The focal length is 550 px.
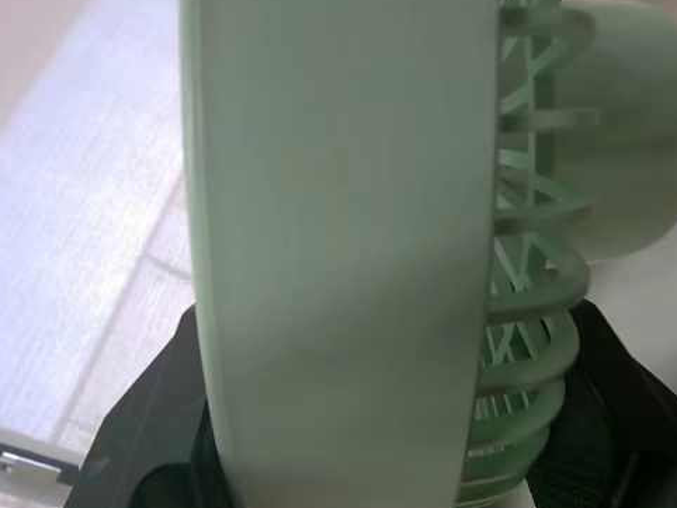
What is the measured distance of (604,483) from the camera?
0.200 ft

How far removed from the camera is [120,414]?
0.208 feet

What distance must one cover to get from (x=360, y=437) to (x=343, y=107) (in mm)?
34

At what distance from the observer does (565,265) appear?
0.067 metres

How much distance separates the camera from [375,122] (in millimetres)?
53

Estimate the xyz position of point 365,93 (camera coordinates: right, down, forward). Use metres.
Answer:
(0.003, -0.016, 0.053)

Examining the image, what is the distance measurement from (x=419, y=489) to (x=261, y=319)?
2.8cm

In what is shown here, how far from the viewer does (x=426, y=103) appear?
5.4 cm

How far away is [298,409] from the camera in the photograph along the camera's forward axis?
0.187 feet

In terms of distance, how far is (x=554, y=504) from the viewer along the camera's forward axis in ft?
0.234

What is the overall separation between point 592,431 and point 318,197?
0.042 m

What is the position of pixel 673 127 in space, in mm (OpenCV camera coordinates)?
(66, -25, 107)

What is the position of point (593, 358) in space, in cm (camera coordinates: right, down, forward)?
(3.2, 1.3, 6.9)

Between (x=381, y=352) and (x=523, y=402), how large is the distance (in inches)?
0.83

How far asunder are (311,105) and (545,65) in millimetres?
35

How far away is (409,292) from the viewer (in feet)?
0.179

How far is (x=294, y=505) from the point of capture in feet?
0.210

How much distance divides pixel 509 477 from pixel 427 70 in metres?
0.050
